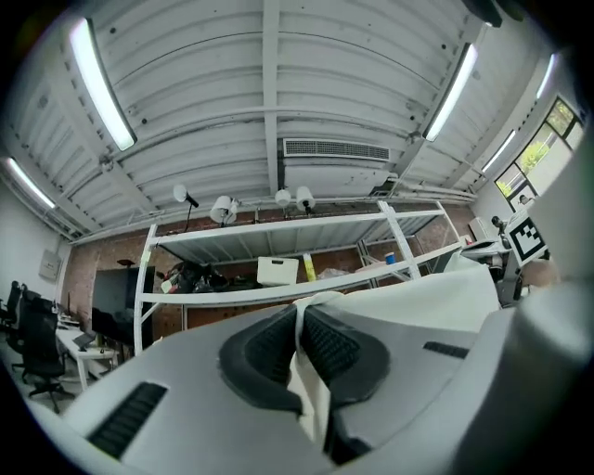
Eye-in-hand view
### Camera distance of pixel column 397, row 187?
68.6 in

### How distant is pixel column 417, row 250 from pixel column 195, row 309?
109.5 in

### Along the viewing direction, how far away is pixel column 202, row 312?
44.4 in

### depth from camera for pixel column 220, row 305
45.8 in

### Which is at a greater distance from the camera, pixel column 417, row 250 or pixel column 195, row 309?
Pixel column 417, row 250

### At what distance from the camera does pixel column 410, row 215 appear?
42.7 in

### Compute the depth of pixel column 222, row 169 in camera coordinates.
58.6 in

